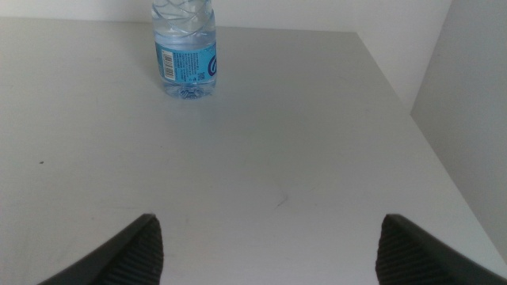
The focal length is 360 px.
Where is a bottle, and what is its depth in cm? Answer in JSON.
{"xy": [184, 17], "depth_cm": 36.5}
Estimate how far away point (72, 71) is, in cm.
46.0
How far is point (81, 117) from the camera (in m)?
0.38
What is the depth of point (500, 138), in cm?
47.9
